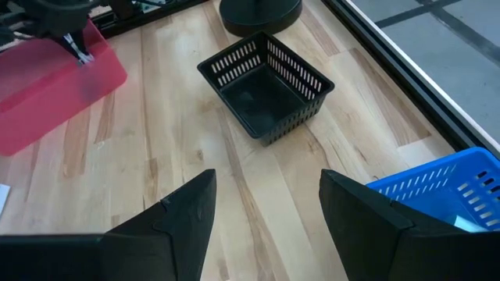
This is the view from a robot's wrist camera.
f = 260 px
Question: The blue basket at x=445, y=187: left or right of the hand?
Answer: right

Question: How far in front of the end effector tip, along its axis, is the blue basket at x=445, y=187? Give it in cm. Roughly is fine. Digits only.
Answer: 12

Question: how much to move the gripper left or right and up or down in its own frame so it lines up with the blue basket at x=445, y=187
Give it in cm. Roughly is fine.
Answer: right: 19, then down: 8

